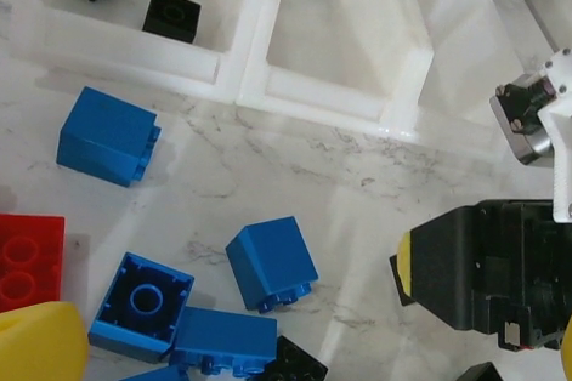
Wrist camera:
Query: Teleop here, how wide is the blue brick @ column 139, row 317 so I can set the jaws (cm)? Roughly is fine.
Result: 3 cm
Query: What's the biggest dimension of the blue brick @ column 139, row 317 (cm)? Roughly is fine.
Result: 4 cm
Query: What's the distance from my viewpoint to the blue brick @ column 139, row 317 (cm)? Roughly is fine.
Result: 20 cm
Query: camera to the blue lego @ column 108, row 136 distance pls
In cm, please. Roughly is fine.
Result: 24 cm
